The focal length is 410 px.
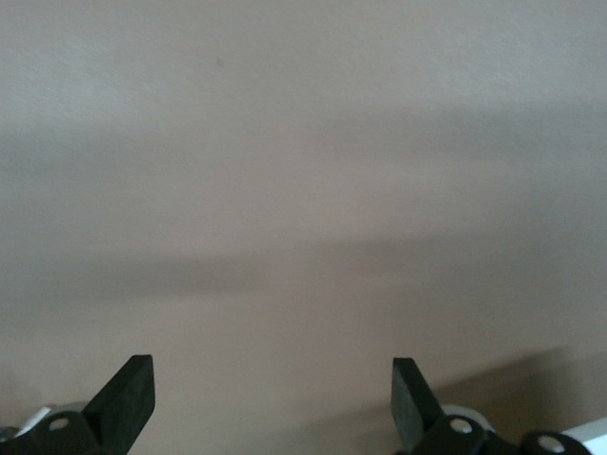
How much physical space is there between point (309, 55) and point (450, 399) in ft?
0.982

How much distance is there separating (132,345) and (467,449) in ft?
0.928

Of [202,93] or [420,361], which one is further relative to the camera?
[420,361]

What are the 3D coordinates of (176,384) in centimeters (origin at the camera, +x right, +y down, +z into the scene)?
(-10.4, 12.8, 32.8)

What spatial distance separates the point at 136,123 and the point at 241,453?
286 millimetres

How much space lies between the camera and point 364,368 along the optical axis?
1.095ft

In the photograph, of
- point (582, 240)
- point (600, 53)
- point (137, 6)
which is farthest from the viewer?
point (582, 240)

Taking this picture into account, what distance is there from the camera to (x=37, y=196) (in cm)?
27.8

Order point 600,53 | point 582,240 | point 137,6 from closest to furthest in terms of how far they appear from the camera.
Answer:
point 137,6, point 600,53, point 582,240

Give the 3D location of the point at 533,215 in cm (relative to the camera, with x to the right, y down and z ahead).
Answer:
(17.2, -0.9, 30.3)

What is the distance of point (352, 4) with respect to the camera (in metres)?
0.254

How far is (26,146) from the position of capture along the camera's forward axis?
268 mm

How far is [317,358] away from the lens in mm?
328

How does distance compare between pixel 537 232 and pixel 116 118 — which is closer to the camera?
pixel 116 118

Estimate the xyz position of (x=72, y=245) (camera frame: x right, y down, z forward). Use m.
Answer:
(-0.167, 0.013, 0.289)

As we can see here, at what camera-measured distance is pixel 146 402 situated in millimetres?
144

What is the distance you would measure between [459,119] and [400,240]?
9.4 centimetres

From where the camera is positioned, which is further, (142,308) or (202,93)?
(142,308)

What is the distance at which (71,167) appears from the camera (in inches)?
10.76

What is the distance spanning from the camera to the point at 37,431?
0.101 m

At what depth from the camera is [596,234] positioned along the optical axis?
12.22 inches

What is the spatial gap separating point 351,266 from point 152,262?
14.8 centimetres

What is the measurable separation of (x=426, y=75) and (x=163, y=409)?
328 millimetres
